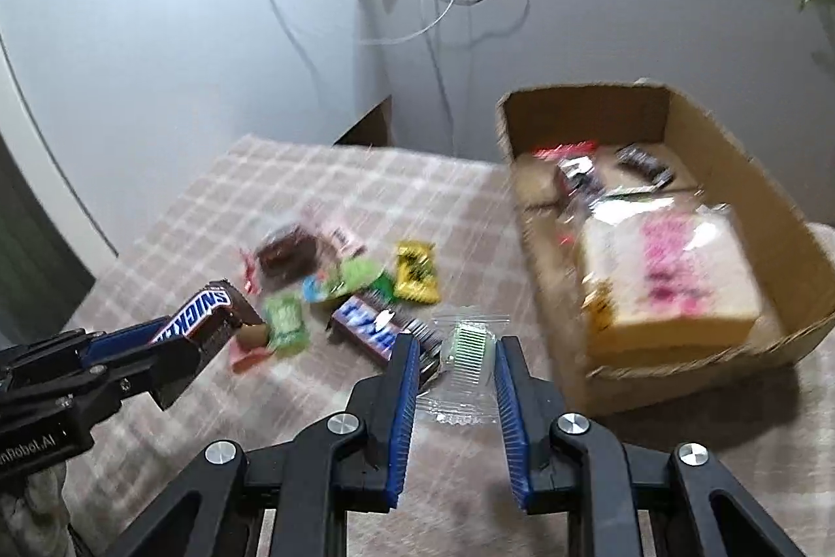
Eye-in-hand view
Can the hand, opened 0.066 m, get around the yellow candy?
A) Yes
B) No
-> A)
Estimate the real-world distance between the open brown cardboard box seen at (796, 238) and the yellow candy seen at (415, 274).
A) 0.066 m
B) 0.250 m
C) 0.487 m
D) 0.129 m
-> B)
